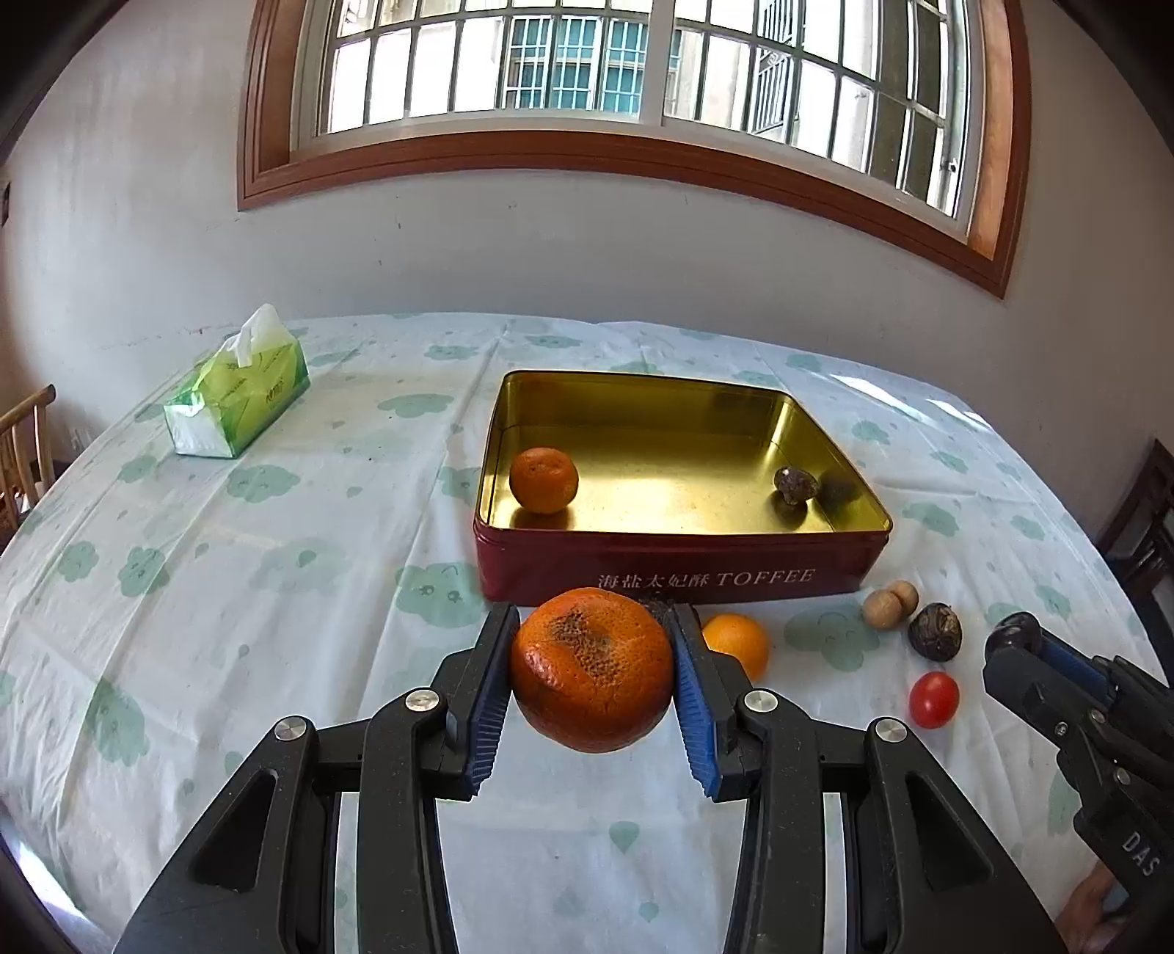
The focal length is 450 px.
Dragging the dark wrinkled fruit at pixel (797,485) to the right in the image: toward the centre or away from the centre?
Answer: Away from the centre.
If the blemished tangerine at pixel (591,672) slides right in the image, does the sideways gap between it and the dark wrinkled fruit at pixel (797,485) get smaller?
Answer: Yes.
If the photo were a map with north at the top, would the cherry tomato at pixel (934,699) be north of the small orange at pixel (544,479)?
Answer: No.
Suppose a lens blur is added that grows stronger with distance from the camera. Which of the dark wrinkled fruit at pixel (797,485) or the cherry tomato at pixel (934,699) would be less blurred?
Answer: The cherry tomato.
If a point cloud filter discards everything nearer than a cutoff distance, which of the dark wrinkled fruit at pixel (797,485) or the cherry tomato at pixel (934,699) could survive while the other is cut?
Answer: The dark wrinkled fruit.
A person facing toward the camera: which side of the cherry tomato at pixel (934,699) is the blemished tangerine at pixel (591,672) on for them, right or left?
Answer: Right.
